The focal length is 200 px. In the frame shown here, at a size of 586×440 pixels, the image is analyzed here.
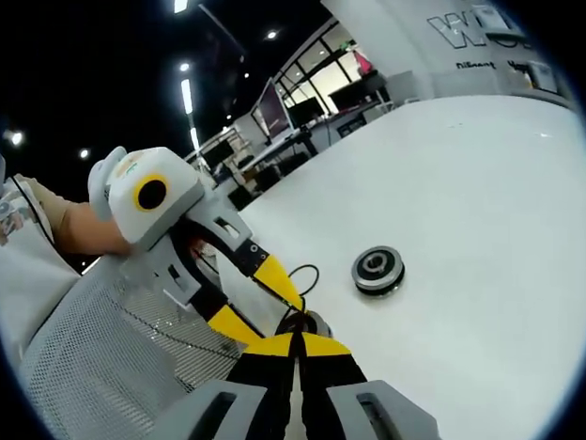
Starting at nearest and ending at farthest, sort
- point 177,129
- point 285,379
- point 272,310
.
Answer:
point 285,379 → point 272,310 → point 177,129

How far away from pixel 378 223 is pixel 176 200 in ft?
0.66

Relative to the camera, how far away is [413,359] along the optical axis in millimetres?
81

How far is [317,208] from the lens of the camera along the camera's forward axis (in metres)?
0.33

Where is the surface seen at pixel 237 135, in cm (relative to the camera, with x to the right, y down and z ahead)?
(-137.8, -209.9, 449.2)

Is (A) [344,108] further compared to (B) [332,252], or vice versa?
(A) [344,108]

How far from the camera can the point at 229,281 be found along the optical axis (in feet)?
0.94

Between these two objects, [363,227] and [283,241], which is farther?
[283,241]

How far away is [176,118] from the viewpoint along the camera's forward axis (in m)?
2.91

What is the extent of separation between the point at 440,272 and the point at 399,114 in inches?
32.54

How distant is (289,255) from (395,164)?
0.792ft

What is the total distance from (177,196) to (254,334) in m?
0.12

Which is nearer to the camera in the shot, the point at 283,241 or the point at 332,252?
the point at 332,252

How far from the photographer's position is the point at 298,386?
4.10 inches

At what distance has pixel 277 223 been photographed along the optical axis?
371mm

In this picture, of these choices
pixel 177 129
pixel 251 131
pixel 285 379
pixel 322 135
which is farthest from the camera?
pixel 251 131

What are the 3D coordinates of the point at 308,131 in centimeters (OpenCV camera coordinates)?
(6.3, -37.4, 77.6)

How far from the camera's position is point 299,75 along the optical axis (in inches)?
134.16

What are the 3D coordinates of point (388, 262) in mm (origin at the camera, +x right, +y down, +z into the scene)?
(72, 31, 136)

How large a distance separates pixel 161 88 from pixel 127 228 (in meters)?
3.15

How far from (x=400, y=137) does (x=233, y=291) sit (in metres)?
0.49

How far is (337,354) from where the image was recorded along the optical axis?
0.07m

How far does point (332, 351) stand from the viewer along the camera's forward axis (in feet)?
0.25
